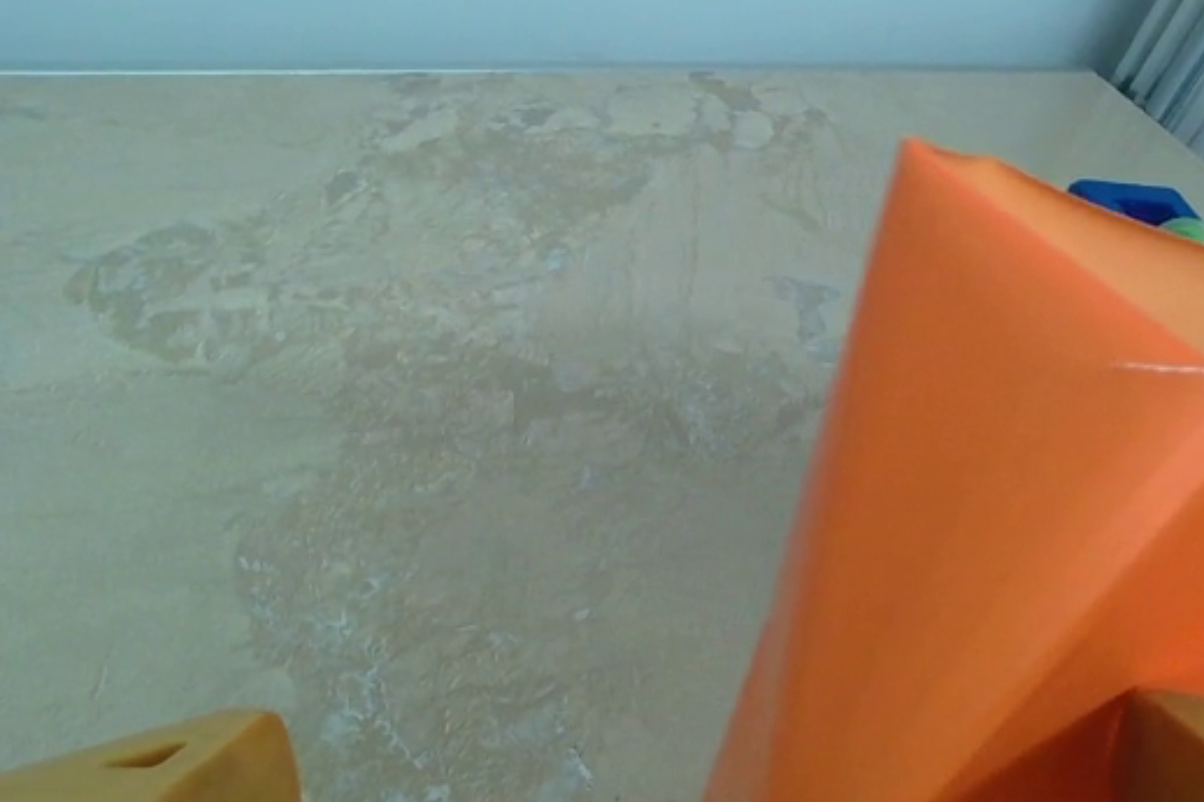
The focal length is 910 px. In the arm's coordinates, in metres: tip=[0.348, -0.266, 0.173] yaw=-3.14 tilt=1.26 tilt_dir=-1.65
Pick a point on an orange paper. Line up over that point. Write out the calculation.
Orange paper: at (1128, 456)
Spot straight below the gripper: (695, 740)
Gap right in the image ≈ 0.027 m
Gap up in the image ≈ 0.008 m
Image right, in the arm's axes = (cos(yaw), sin(yaw)) = (cos(-3.14), sin(-3.14)) = (-1.000, -0.002)
Image up, in the arm's axes = (-sin(yaw), cos(yaw)) = (0.002, -1.000)
Move = gap right × image right + gap up × image up = 0.027 × (-1.000, -0.002) + 0.008 × (0.002, -1.000) = (-0.027, -0.008) m
New position = tip + move = (0.348, -0.266) + (-0.027, -0.008) = (0.321, -0.274) m
Length of the move = √((-0.027)² + (-0.008)²) = 0.028 m
Lined up before moving (within 0.02 m)? 0.028 ≥ 0.02, so no
